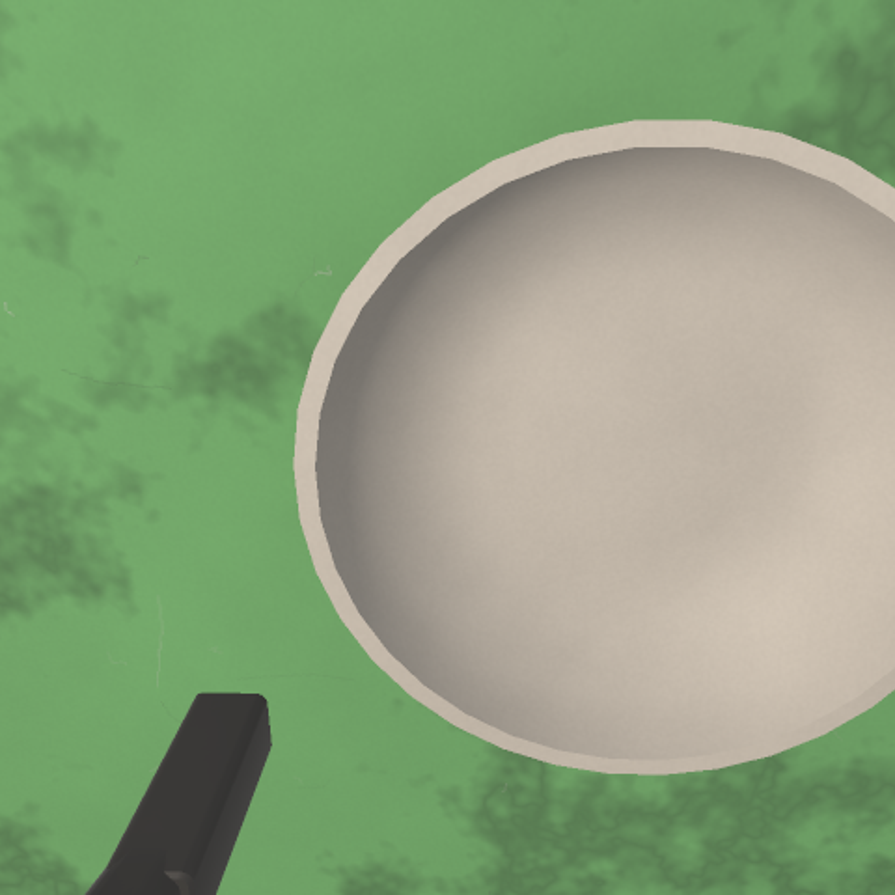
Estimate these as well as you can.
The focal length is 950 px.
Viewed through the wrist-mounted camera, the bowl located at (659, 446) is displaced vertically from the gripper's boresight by 3.1 cm up.
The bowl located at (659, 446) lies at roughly 14.7 cm from the camera.
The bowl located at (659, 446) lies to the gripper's right.
